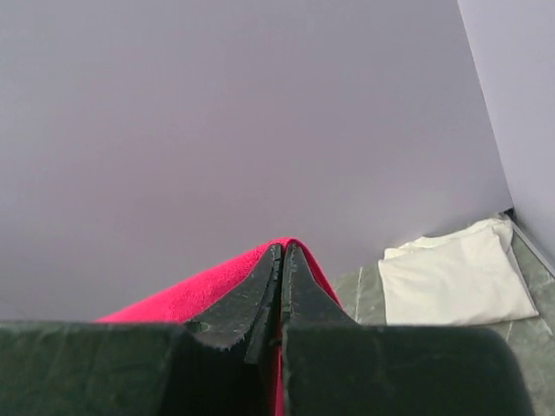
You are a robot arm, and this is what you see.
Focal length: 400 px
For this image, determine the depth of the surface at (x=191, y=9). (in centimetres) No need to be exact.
About 64 centimetres from the camera.

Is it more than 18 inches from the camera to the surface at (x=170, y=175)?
yes

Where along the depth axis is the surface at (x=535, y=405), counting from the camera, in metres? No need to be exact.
That's 0.53 metres.

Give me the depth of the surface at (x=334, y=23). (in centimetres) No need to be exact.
Estimated at 65 centimetres.

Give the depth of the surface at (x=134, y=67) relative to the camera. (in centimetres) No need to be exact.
Maybe 70 centimetres.

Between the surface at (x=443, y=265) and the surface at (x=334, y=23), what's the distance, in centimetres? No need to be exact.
Around 50 centimetres.

